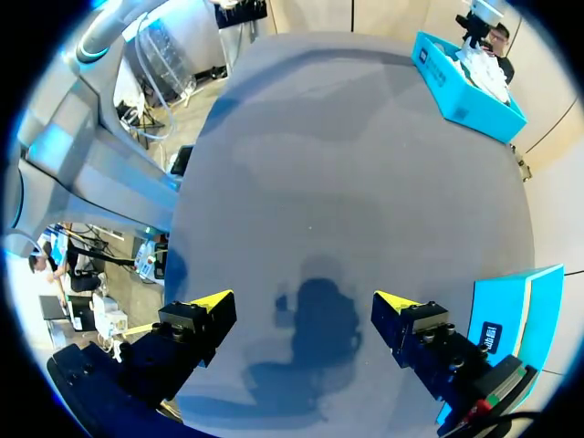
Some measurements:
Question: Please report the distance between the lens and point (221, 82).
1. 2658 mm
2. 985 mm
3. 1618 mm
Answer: 3

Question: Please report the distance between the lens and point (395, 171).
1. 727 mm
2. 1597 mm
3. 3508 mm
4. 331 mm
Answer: 4

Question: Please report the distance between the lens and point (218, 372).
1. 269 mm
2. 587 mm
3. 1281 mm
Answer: 1

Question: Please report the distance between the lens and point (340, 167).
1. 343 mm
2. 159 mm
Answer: 1

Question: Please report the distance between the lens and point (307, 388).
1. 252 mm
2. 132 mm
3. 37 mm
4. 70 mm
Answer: 1

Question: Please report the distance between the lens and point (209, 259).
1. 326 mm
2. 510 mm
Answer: 1

